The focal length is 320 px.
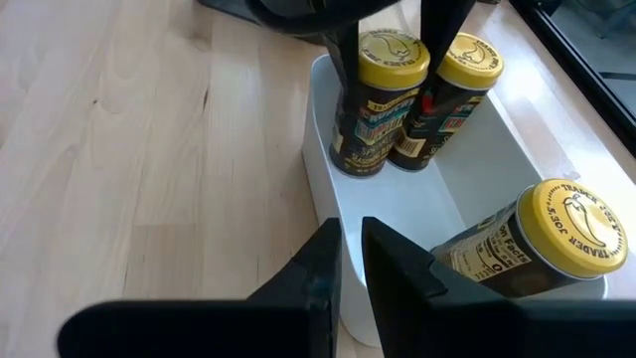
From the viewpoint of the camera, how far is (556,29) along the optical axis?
48.6cm

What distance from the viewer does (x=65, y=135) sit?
253mm

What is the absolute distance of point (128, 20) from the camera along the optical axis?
339 millimetres

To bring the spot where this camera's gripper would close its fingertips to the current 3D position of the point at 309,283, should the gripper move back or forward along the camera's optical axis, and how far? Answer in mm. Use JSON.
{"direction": "back", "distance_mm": 46}

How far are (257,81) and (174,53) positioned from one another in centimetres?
9.0

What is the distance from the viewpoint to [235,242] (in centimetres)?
23.5

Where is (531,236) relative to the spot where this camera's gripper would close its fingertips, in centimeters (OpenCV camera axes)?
(9.6, 1.0, 5.0)

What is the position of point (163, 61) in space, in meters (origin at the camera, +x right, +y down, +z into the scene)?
(-0.152, -0.116, 0.318)

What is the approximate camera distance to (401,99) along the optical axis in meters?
0.211

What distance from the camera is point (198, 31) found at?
1.157ft

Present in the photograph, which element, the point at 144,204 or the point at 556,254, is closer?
the point at 556,254

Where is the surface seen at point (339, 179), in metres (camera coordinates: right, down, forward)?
(0.019, 0.001, 0.278)

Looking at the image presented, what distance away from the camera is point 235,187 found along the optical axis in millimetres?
259

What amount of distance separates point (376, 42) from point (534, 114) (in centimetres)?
29.3

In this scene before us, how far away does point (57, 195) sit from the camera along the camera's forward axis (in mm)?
228

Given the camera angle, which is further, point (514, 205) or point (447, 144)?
point (447, 144)

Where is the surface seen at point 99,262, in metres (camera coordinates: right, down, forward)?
(-0.143, 0.055, 0.210)

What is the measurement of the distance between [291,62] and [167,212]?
0.210 meters

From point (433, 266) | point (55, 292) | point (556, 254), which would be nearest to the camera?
point (433, 266)

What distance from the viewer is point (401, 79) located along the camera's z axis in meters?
0.195

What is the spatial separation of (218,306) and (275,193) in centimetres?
23.0

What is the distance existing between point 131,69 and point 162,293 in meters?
0.216

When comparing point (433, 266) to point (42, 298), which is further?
point (42, 298)

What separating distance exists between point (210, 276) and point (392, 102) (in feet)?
0.553

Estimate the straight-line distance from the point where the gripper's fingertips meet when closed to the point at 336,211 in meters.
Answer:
0.090

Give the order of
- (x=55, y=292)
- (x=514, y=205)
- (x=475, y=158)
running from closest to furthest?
(x=514, y=205)
(x=55, y=292)
(x=475, y=158)

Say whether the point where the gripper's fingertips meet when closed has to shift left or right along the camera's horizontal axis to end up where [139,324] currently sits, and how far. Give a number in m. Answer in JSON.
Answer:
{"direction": "left", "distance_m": 0.030}
